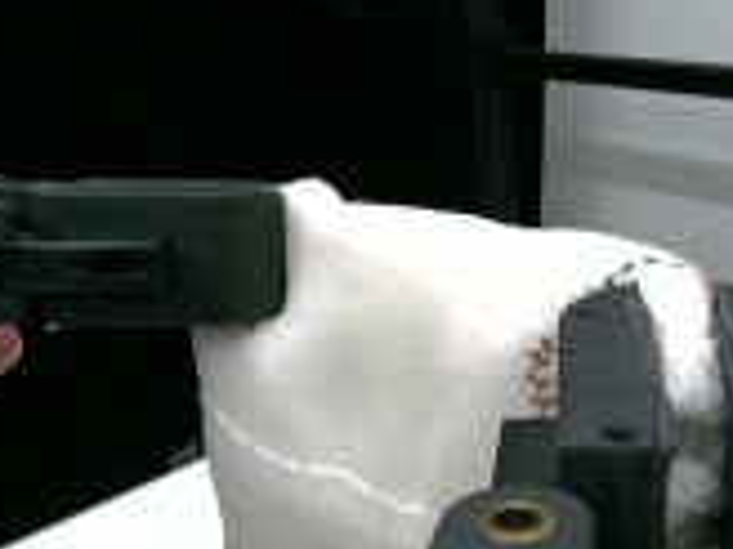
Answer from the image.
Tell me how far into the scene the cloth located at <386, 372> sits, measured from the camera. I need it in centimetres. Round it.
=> 17 cm
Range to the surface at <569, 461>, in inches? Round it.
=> 3 in
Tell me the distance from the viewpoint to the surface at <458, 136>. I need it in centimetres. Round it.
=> 162 cm
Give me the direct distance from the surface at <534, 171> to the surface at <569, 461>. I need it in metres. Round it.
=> 1.56 m
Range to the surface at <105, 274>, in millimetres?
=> 185 mm
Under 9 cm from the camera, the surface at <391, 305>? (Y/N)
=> N
